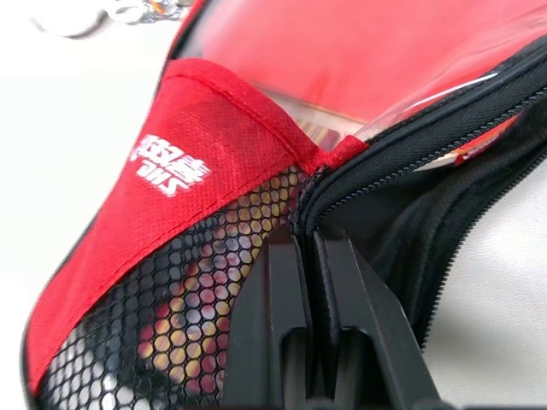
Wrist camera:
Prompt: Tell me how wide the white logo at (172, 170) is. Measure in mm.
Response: 14 mm

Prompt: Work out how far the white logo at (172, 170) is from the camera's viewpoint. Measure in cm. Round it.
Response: 10 cm

